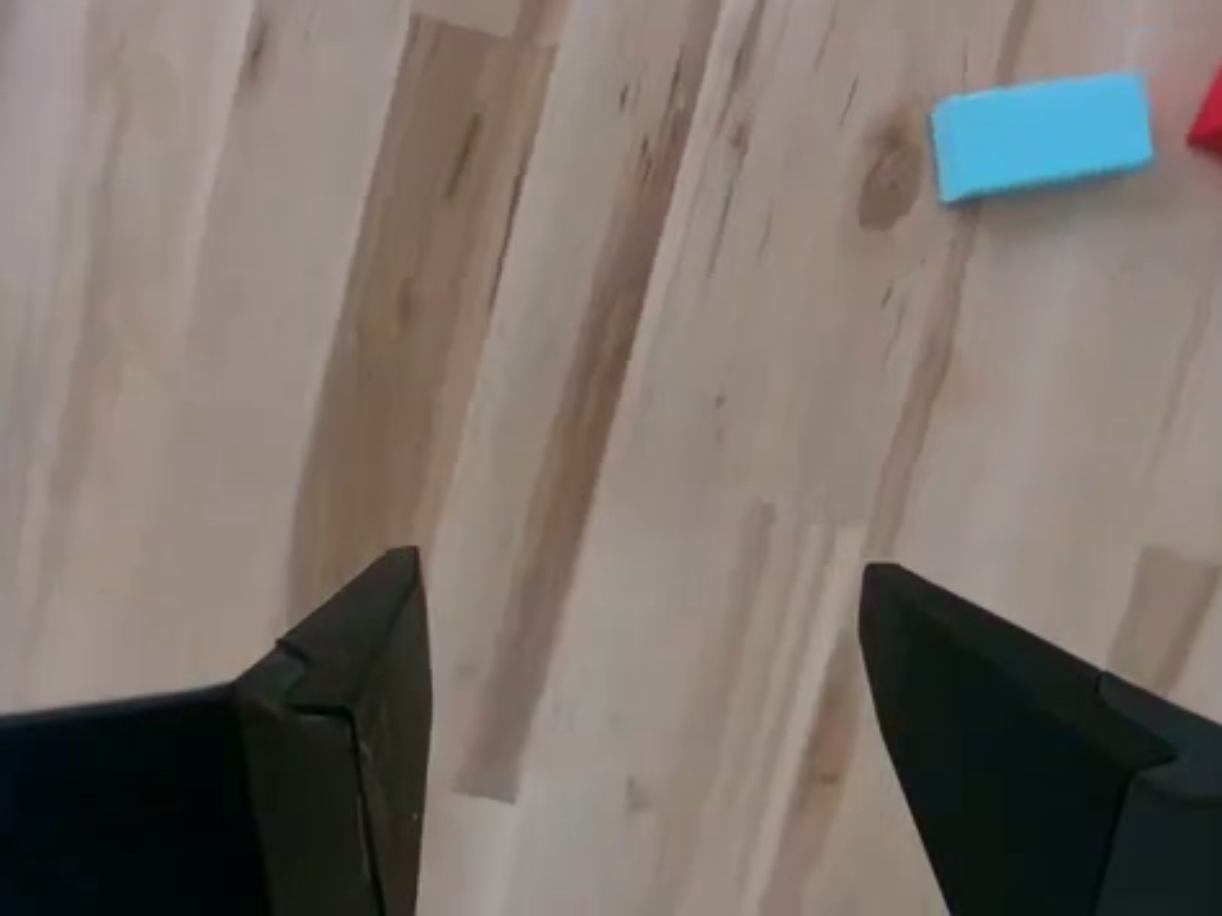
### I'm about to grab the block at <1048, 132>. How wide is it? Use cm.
It's about 3.0 cm across.

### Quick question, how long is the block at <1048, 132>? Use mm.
Roughly 62 mm at its longest.

